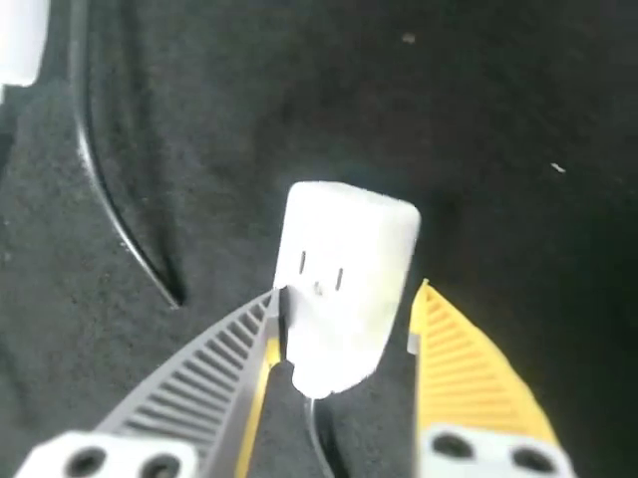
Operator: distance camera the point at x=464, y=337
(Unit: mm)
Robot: 105 mm
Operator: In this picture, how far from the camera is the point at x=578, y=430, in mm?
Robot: 138 mm
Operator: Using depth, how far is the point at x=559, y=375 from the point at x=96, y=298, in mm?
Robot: 147 mm
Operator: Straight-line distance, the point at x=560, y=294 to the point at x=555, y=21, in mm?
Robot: 73 mm
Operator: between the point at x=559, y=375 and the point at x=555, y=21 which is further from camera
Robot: The point at x=559, y=375
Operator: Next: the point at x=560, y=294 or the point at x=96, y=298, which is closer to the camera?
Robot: The point at x=560, y=294
